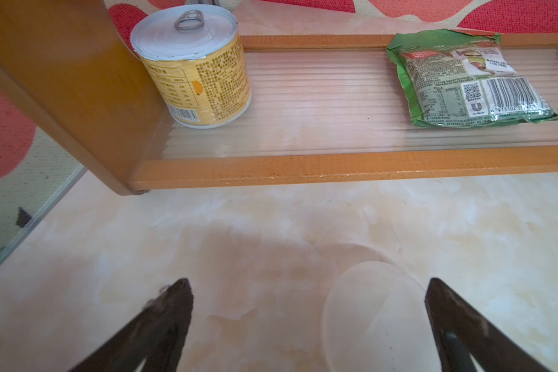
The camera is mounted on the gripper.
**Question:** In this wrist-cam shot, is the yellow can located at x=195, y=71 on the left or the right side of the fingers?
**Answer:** left

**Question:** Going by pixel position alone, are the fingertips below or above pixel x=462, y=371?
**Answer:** above

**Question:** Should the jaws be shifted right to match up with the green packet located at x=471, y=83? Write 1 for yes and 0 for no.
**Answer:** 1

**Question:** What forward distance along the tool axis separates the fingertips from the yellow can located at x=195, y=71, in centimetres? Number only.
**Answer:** 11.2

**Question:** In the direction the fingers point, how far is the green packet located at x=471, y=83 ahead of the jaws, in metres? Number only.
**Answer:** 0.145

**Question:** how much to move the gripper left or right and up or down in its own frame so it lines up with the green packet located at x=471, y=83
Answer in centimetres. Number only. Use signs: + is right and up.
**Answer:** [13.9, 4.8]

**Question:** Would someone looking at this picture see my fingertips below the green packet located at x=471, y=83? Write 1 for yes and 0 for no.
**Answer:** 1

